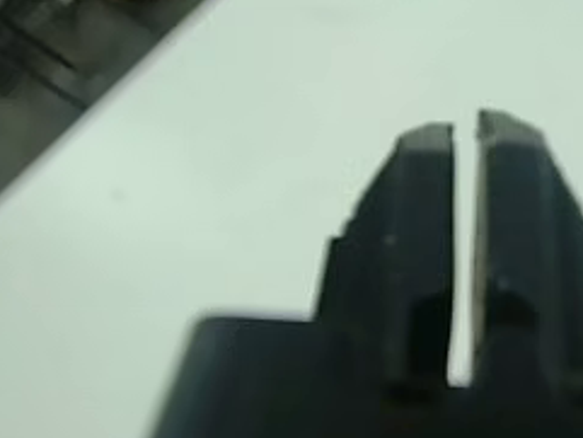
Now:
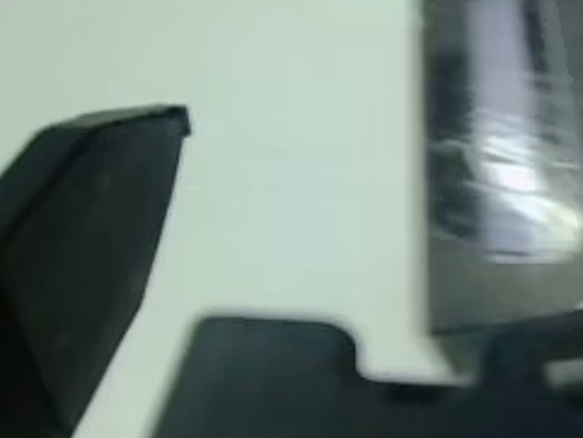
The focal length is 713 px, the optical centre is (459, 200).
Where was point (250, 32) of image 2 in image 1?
out of view
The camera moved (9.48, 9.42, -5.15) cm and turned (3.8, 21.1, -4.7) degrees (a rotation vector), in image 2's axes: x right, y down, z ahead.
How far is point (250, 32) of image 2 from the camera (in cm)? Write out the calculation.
Same point in image 1: out of view, so can't triangulate
Estimated depth ~ 25.6 cm
